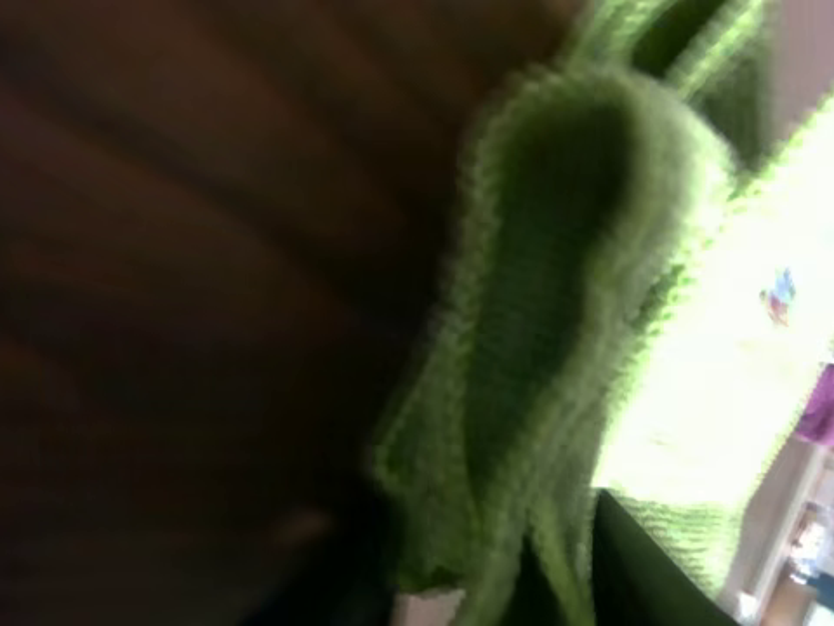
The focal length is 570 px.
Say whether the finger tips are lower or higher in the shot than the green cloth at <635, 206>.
The finger tips are lower in the shot.
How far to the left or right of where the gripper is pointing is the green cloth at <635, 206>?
Roughly 1.9 centimeters right for the green cloth at <635, 206>.
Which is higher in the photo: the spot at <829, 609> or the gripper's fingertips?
The gripper's fingertips are higher in the photo.
